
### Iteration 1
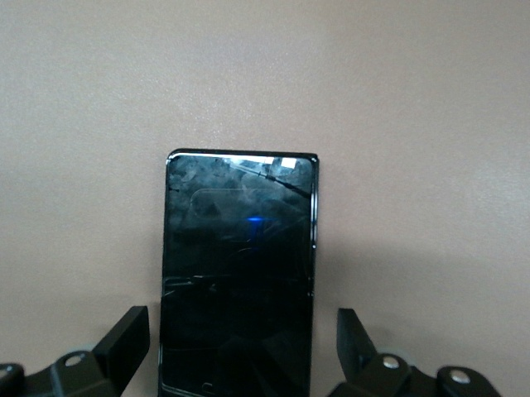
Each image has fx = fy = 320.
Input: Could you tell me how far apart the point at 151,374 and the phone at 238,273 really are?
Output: roughly 2.8 in
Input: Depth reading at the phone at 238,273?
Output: roughly 6.0 in
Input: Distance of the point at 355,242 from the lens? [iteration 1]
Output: roughly 6.4 in

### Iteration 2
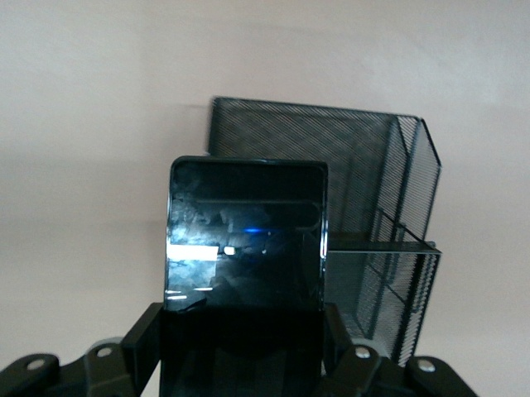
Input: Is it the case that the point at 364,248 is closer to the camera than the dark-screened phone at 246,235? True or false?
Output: false
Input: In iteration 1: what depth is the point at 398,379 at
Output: roughly 3.8 in

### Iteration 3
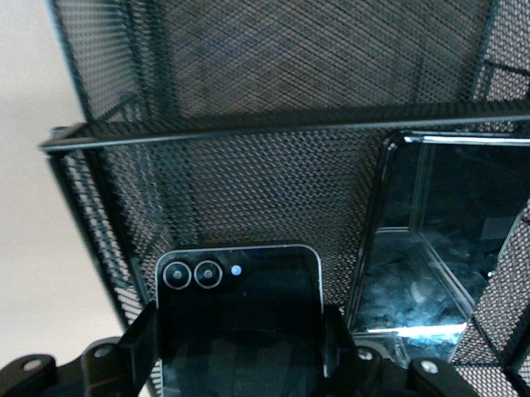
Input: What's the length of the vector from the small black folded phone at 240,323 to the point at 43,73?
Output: roughly 9.3 in
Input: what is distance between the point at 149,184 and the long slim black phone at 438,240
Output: roughly 7.0 in
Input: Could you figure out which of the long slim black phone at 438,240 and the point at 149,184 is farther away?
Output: the point at 149,184
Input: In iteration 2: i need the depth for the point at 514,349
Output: roughly 23.7 in
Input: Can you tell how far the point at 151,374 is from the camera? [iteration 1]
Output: roughly 6.3 in

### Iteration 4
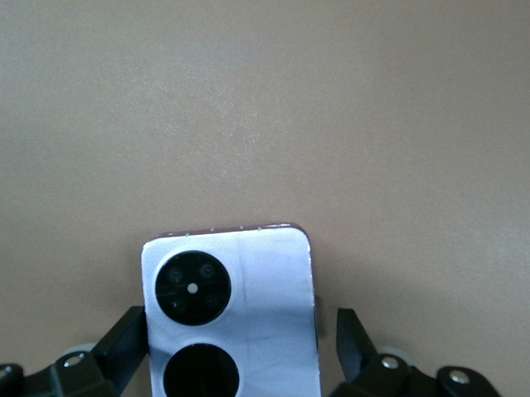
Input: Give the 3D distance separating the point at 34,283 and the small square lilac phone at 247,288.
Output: roughly 4.1 in
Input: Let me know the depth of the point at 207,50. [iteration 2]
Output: roughly 15.1 in
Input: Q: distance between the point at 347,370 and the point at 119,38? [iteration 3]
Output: roughly 7.3 in
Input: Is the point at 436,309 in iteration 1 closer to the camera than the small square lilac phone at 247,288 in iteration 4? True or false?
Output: false
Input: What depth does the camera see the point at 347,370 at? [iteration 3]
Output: roughly 4.0 in
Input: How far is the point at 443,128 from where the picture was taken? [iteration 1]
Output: roughly 6.4 in
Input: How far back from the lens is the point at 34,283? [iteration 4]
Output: roughly 6.0 in
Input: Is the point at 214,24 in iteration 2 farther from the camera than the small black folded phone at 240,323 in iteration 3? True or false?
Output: true
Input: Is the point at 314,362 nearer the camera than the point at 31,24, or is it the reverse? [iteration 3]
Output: the point at 314,362
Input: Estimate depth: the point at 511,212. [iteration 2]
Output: roughly 20.1 in
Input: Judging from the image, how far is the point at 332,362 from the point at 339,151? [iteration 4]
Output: roughly 4.1 in
